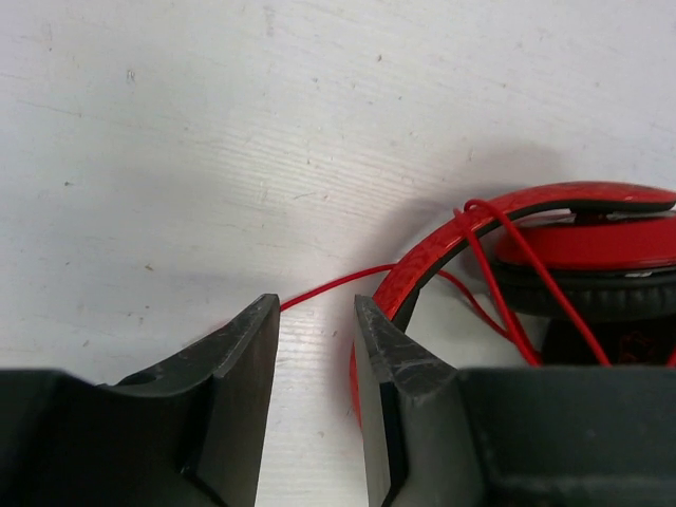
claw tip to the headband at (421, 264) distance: 5.6 cm
